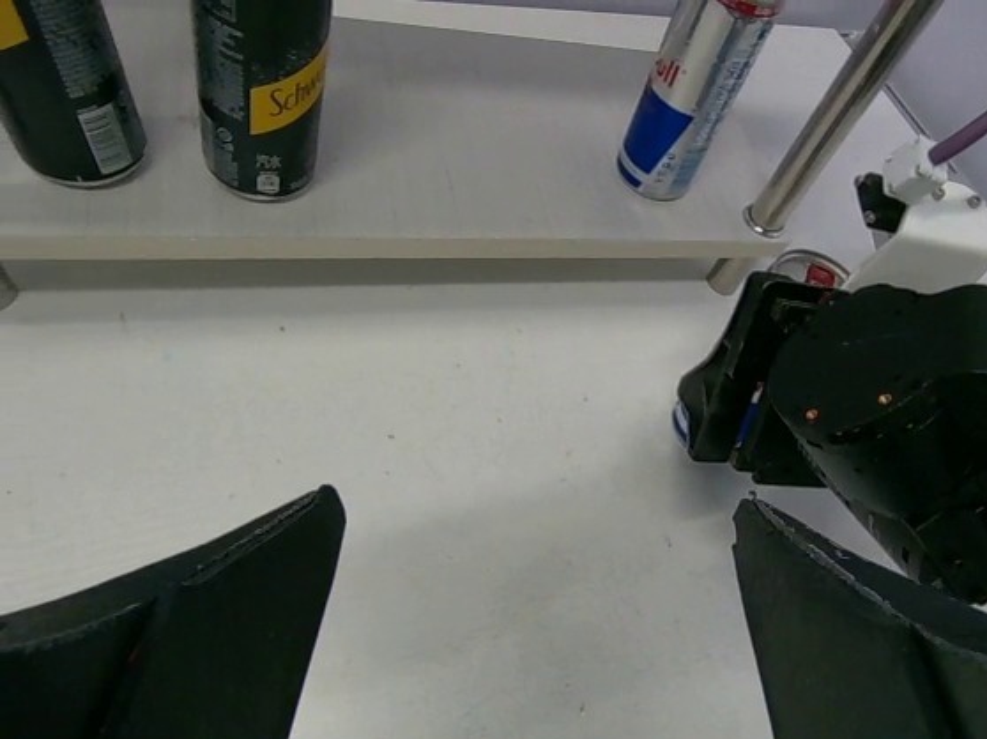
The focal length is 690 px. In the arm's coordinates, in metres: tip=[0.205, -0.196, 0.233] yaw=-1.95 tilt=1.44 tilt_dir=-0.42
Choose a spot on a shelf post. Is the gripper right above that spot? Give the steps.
Shelf post: pixel (832, 115)
Spot straight below the gripper: (416, 697)
Offset right in the picture ≈ 0.179 m
Offset up in the picture ≈ 0.299 m
Picture right, in the arm's axes = (cos(yaw), sin(yaw)) = (cos(-1.95), sin(-1.95)) = (-0.370, -0.929)
Picture up, in the arm's axes = (-sin(yaw), cos(yaw)) = (0.929, -0.370)
Move = offset right · picture right + offset up · picture up = 0.179 · (-0.370, -0.929) + 0.299 · (0.929, -0.370) = (0.212, -0.277) m
Goal = tip + move = (0.205, -0.196) + (0.212, -0.277) = (0.417, -0.473) m
Distance to move = √(0.212² + (-0.277)²) = 0.349 m
Lined up (within 0.02 m)? 0.349 ≥ 0.02, so no
